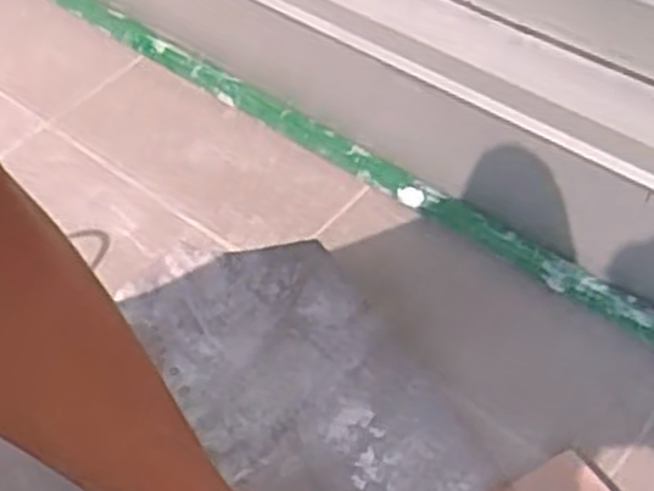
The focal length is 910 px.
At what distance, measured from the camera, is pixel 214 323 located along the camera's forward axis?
2.221ft

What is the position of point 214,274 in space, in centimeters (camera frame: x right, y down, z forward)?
(-8.4, 2.3, 68.1)

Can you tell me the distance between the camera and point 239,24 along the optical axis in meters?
0.82

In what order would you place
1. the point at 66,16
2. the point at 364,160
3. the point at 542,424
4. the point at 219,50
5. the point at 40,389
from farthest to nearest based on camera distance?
the point at 66,16 > the point at 219,50 > the point at 364,160 > the point at 542,424 > the point at 40,389

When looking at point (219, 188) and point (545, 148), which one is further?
point (219, 188)

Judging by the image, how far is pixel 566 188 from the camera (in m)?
0.68

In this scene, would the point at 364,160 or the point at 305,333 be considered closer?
the point at 305,333

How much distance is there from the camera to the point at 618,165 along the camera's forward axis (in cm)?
63.2

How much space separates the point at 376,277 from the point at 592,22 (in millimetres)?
231

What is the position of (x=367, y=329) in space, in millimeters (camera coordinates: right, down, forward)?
(28, 61, 649)

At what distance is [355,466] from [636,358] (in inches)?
8.64

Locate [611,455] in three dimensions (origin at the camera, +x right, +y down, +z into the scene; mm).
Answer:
(195, 144, 617)

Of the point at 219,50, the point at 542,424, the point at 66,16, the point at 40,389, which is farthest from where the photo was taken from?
the point at 66,16

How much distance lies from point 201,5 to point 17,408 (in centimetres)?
59.6

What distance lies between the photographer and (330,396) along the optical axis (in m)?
0.64

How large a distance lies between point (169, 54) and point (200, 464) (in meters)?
0.60

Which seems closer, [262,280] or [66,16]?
[262,280]

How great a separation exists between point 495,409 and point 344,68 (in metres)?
0.31

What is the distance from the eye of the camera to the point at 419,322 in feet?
2.21

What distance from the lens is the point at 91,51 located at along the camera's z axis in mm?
955

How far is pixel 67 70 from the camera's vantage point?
0.97 metres

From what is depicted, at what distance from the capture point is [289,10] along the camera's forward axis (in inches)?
29.94

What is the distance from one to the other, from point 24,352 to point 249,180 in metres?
0.53
